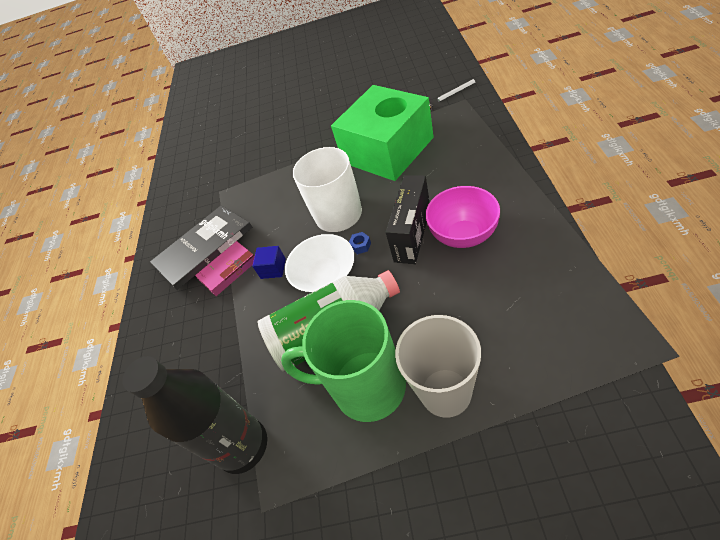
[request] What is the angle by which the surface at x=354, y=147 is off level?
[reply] 90 degrees
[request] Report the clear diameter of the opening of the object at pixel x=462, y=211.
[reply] 8.6 cm
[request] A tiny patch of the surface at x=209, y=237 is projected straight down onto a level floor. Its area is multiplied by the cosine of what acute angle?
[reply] 10 degrees
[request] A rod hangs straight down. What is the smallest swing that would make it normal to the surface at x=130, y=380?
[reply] 0 degrees
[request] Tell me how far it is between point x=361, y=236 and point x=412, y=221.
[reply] 9.7 cm
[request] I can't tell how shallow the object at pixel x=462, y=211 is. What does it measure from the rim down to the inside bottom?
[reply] 3.9 cm
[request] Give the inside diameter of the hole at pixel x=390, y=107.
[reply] 4.9 cm
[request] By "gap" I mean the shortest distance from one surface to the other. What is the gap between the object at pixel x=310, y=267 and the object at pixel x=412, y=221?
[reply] 4.7 cm
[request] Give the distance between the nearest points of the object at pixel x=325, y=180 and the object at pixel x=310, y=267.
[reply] 2.7 cm
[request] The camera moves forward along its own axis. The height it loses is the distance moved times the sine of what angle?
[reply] 51 degrees
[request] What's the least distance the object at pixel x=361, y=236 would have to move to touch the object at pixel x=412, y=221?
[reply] 4.0 cm
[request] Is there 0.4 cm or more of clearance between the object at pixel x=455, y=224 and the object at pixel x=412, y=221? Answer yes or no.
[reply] yes
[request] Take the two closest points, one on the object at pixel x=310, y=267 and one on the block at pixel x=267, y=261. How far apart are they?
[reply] 1.5 cm
